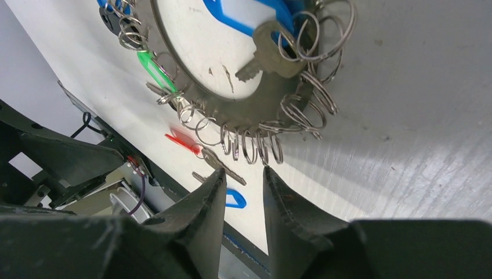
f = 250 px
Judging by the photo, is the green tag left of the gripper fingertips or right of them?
left

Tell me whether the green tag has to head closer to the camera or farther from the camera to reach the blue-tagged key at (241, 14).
closer

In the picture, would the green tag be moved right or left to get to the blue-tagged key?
right

